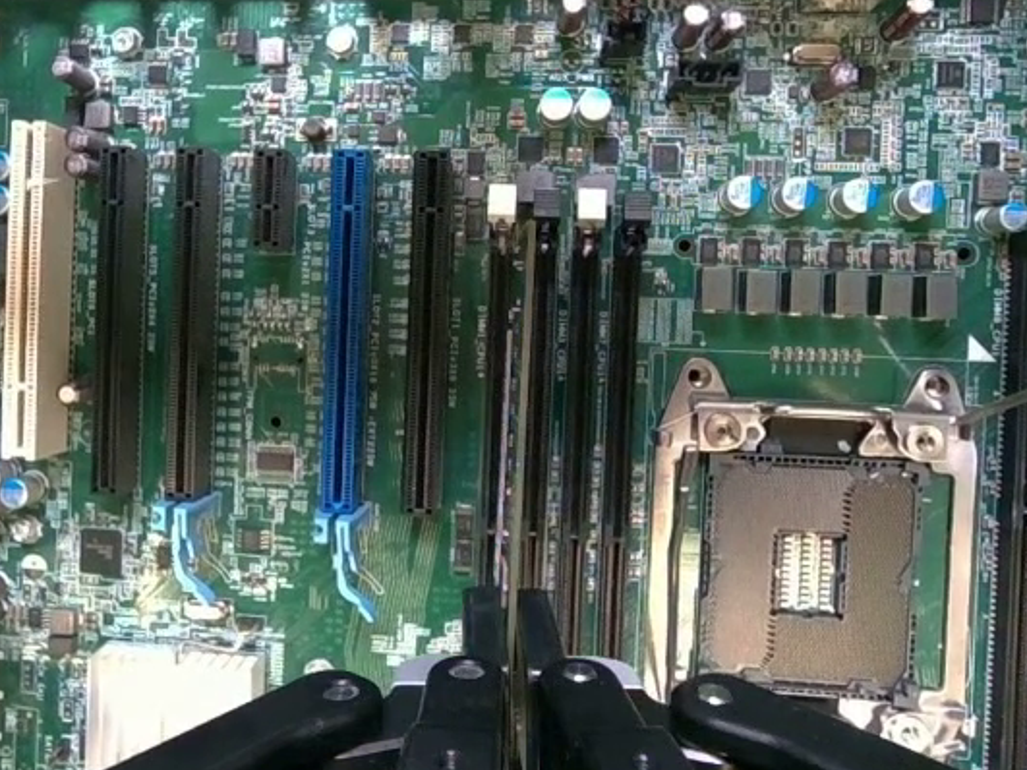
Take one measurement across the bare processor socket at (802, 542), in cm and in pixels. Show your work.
Physical size ≈ 7.7 cm
Endpoints: (651, 535), (974, 551)
Size in pixels = sqrt((974 - 651)^2 + (551 - 535)^2) = 323 px
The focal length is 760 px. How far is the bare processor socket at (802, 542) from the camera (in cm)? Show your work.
Distance from the camera = focal length * physical size / size in pixels = 760 * 7.7 / 323 = 18.1 cm
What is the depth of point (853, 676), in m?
0.185
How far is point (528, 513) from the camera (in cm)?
19.1
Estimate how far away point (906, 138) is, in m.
0.184
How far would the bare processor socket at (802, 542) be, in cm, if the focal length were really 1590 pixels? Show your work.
Distance from the camera = focal length * physical size / size in pixels = 1590 * 7.7 / 323 = 37.9 cm
